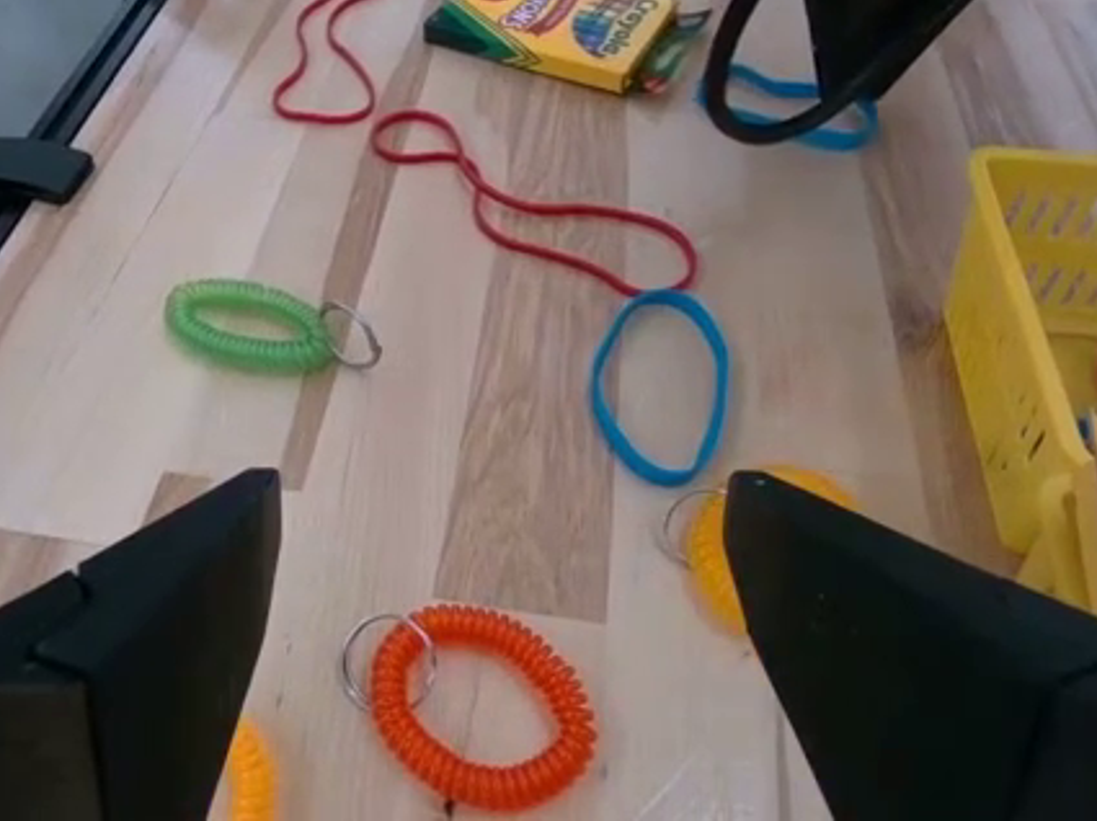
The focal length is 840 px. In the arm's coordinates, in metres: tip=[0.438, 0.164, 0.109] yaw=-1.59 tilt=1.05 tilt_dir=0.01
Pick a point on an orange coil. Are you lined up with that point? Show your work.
Orange coil: pixel (455, 770)
Spot straight below the gripper: (496, 754)
Offset right in the picture ≈ -0.010 m
Offset up in the picture ≈ -0.004 m
Picture right, in the arm's axes = (cos(yaw), sin(yaw)) = (cos(-1.59), sin(-1.59)) = (-0.019, -1.000)
Picture up, in the arm's axes = (-sin(yaw), cos(yaw)) = (1.000, -0.019)
Move = offset right × picture right + offset up × picture up = -0.010 × (-0.019, -1.000) + (-0.004) × (1.000, -0.019) = (-0.004, 0.010) m
New position = tip + move = (0.438, 0.164) + (-0.004, 0.010) = (0.434, 0.174) m
Length of the move = √((-0.004)² + 0.010²) = 0.011 m
Lined up (within 0.02 m)? 0.011 < 0.02, so yes
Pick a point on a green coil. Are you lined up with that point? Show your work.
Green coil: pixel (259, 354)
Spot straight below the gripper: (496, 754)
Offset right in the picture ≈ -0.071 m
Offset up in the picture ≈ 0.122 m
Picture right, in the arm's axes = (cos(yaw), sin(yaw)) = (cos(-1.59), sin(-1.59)) = (-0.019, -1.000)
Picture up, in the arm's axes = (-sin(yaw), cos(yaw)) = (1.000, -0.019)
Move = offset right × picture right + offset up × picture up = -0.071 × (-0.019, -1.000) + 0.122 × (1.000, -0.019) = (0.123, 0.069) m
New position = tip + move = (0.438, 0.164) + (0.123, 0.069) = (0.561, 0.233) m
Length of the move = √(0.123² + 0.069²) = 0.141 m
Lined up (within 0.02 m)? 0.141 ≥ 0.02, so no
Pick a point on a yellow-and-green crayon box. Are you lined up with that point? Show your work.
Yellow-and-green crayon box: pixel (587, 29)
Spot straight below the gripper: (496, 754)
Offset right in the picture ≈ 0.054 m
Offset up in the picture ≈ 0.288 m
Picture right, in the arm's axes = (cos(yaw), sin(yaw)) = (cos(-1.59), sin(-1.59)) = (-0.019, -1.000)
Picture up, in the arm's axes = (-sin(yaw), cos(yaw)) = (1.000, -0.019)
Move = offset right × picture right + offset up × picture up = 0.054 × (-0.019, -1.000) + 0.288 × (1.000, -0.019) = (0.287, -0.059) m
New position = tip + move = (0.438, 0.164) + (0.287, -0.059) = (0.725, 0.105) m
Length of the move = √(0.287² + (-0.059)²) = 0.293 m
Lined up (within 0.02 m)? 0.293 ≥ 0.02, so no
